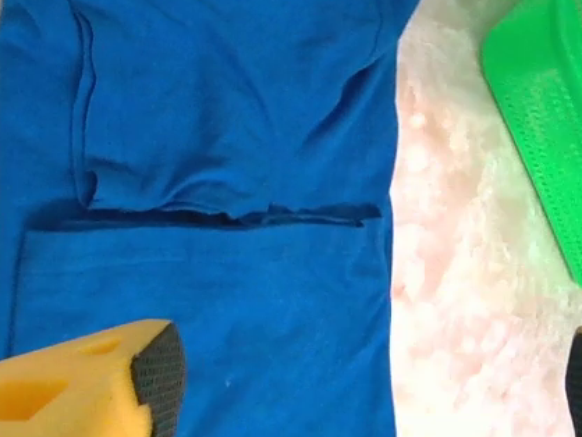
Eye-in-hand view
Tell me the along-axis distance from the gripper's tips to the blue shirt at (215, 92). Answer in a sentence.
The blue shirt at (215, 92) lies ahead of the gripper tips, along the gripper axis, by 20.6 centimeters.
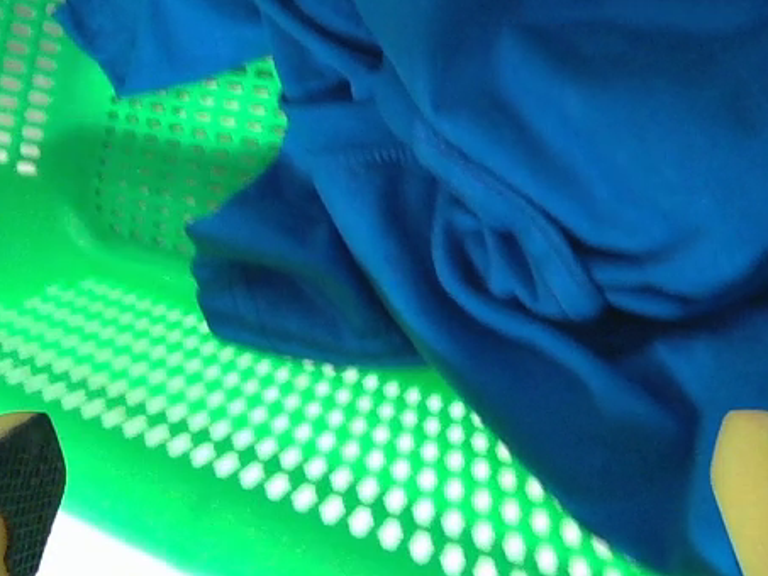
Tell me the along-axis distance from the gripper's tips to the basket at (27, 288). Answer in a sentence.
The basket at (27, 288) lies ahead of the gripper tips, along the gripper axis, by 13.9 centimeters.
